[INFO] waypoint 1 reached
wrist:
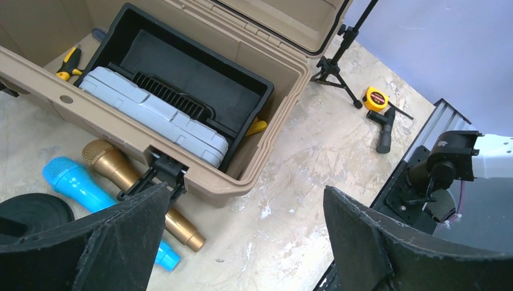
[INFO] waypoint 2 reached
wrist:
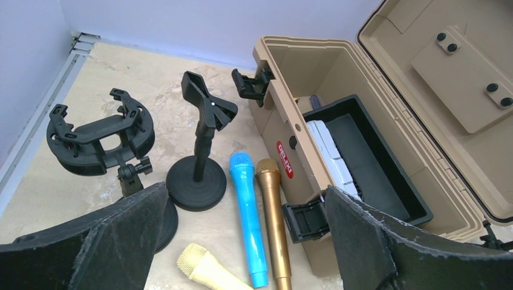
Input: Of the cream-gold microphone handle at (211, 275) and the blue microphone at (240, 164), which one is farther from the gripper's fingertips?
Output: The blue microphone
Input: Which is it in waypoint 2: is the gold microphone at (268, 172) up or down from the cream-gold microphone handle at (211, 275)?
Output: Up
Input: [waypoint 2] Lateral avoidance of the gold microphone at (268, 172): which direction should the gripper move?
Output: Left
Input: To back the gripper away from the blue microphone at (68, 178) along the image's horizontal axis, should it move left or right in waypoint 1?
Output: Right
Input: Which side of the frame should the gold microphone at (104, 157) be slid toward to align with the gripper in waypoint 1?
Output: Right
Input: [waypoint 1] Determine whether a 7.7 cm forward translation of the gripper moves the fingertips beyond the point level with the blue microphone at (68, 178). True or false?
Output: False
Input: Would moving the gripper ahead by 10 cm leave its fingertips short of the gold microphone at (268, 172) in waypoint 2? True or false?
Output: True
